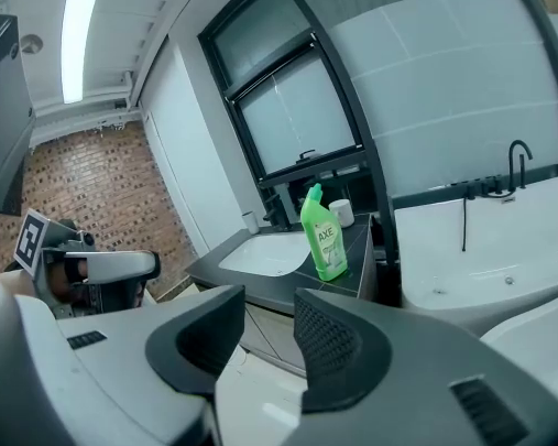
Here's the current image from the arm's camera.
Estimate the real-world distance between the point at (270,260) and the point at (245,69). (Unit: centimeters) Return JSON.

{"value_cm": 149}

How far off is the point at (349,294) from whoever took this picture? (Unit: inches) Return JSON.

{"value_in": 14}

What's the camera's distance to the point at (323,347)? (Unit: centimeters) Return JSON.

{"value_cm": 8}

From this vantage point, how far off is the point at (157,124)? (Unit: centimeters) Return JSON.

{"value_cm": 144}

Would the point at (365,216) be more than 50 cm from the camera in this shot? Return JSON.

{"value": true}

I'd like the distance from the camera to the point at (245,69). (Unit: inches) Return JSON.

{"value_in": 41}

